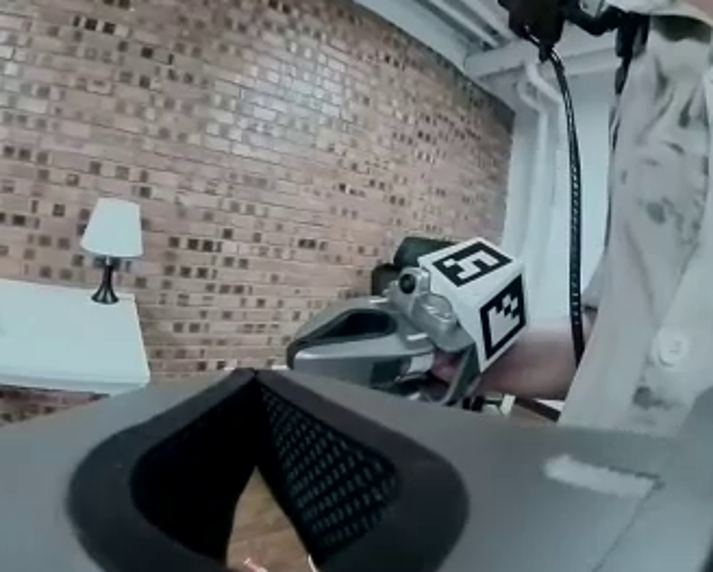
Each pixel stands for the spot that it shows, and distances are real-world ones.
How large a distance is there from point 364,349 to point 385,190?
166.0 centimetres

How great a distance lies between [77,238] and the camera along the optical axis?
0.870 metres

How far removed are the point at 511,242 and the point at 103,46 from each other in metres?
2.981

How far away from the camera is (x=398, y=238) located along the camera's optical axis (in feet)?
6.403

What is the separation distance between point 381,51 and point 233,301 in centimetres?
153.2

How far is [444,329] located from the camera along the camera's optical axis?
0.255m

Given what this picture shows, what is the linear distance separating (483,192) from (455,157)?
0.456 m

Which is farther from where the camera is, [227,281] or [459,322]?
[227,281]

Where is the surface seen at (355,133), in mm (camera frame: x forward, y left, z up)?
(1564, -25, 755)

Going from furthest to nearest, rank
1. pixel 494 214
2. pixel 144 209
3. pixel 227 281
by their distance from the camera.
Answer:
pixel 494 214 > pixel 227 281 > pixel 144 209

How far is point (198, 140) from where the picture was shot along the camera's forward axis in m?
1.071

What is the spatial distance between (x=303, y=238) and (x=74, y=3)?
139.5 centimetres

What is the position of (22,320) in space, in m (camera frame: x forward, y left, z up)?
(0.592, 0.859, -0.148)

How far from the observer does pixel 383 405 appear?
102 mm

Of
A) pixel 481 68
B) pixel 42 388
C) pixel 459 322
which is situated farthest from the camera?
pixel 481 68

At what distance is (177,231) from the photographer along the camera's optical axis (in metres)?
1.119

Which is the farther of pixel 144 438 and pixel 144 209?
pixel 144 209

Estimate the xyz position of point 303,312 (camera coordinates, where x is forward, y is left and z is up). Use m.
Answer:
(1.636, 0.256, -0.133)

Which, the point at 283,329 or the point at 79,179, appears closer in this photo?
the point at 79,179

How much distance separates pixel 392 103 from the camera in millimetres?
1684

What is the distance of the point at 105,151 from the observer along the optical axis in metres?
0.850

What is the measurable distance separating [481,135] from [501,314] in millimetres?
2480

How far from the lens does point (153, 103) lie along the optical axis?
0.911 meters
